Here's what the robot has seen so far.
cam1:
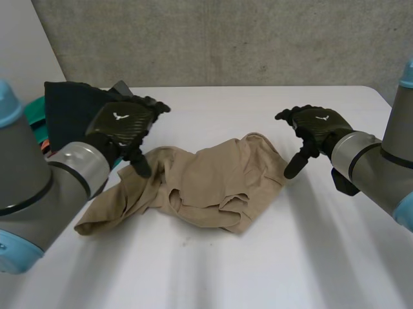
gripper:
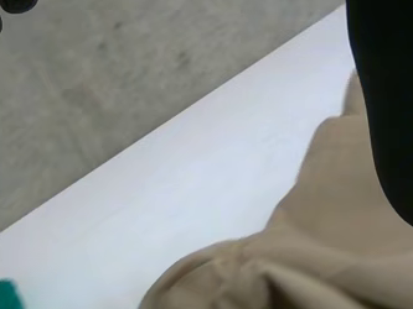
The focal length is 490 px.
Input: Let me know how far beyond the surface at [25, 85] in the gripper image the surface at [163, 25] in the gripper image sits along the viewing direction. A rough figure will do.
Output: Around 101 mm, I think.
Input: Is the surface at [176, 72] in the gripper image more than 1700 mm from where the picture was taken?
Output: No.
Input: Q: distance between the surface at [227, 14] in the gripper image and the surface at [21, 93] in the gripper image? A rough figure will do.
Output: Roughly 351 mm.
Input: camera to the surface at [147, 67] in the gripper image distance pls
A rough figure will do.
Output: Maybe 717 mm.
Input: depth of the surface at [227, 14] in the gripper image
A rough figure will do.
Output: Close to 781 mm.
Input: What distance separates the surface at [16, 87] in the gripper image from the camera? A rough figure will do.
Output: Maybe 611 mm.
